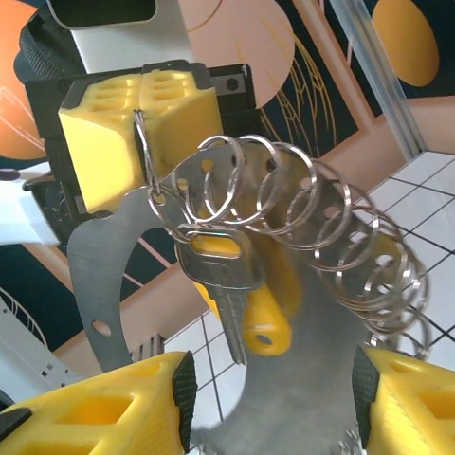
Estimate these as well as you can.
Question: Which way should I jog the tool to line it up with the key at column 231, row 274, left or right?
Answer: left

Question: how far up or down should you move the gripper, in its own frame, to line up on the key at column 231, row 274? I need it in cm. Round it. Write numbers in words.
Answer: two centimetres up

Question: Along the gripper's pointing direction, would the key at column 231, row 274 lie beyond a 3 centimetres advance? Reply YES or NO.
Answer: NO

